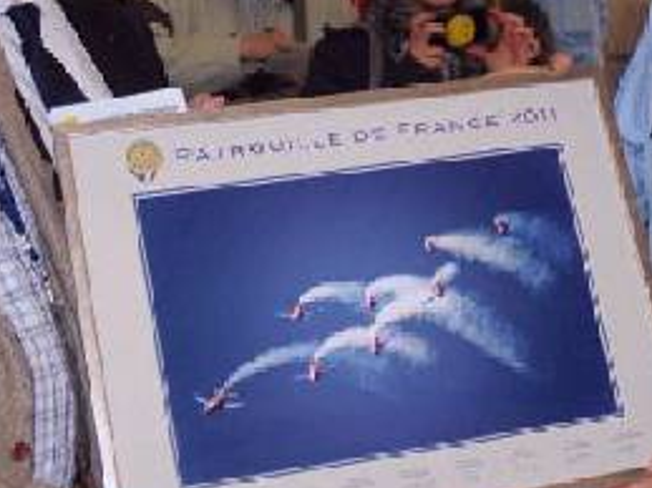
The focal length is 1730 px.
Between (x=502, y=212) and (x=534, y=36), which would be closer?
(x=502, y=212)

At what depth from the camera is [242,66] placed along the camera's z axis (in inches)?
148

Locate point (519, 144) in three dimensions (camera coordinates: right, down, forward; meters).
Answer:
(0.25, -0.13, 2.20)

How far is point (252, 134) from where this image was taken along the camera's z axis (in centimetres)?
211

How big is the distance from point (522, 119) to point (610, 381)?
0.35m

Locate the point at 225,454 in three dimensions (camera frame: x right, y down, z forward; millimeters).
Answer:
(-117, 244, 2032)

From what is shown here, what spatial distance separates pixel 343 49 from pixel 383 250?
1.24 metres

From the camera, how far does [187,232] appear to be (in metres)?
2.05

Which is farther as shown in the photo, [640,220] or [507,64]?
[507,64]

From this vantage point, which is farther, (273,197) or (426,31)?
(426,31)

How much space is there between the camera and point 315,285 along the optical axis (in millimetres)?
2111

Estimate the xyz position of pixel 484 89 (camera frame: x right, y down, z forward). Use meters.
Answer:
(0.20, -0.20, 2.21)

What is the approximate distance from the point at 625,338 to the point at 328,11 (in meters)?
2.53

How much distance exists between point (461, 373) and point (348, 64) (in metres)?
1.26

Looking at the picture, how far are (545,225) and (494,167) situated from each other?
10 centimetres

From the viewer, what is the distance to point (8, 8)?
2645mm

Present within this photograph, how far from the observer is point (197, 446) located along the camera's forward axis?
202 centimetres

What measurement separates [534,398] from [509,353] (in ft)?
0.21

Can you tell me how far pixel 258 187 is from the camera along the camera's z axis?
6.88 ft

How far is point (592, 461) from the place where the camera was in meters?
2.14

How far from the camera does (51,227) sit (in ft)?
6.78
